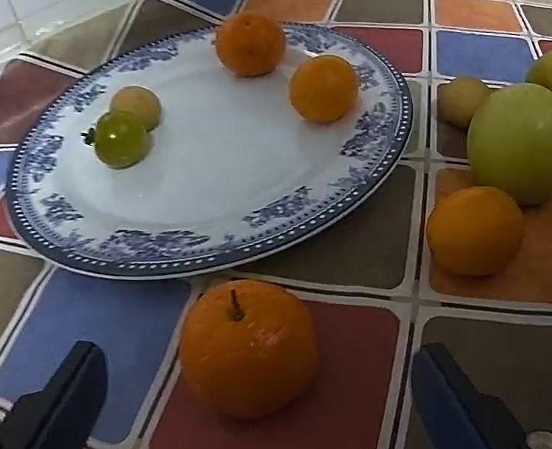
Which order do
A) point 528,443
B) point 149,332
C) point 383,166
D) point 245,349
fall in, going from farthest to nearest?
point 383,166 > point 149,332 > point 245,349 > point 528,443

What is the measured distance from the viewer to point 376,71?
0.800 feet

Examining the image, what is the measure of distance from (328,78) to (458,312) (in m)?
0.125

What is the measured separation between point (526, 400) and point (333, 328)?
0.070 meters

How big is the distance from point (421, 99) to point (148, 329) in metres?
0.182

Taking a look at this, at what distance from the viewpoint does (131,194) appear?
21.4 centimetres

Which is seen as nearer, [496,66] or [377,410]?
[377,410]

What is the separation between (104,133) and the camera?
21.6 cm

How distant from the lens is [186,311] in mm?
167

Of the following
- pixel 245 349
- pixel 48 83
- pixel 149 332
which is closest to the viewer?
pixel 245 349

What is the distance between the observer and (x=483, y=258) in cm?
14.6

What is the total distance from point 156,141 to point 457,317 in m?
0.173

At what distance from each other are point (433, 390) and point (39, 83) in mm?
314

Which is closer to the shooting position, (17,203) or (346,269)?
(346,269)

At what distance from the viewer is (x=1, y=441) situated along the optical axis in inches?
2.58

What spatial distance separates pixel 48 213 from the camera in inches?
7.94

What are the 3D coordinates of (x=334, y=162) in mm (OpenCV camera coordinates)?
(25, -27, 200)

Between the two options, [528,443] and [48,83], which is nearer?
[528,443]

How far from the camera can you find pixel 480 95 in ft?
0.672

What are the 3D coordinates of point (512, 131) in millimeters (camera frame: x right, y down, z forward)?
(91, -35, 160)

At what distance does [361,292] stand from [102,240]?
0.106 m

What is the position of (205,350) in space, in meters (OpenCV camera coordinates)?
(-0.019, 0.034, 0.121)

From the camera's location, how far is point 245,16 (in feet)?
0.841
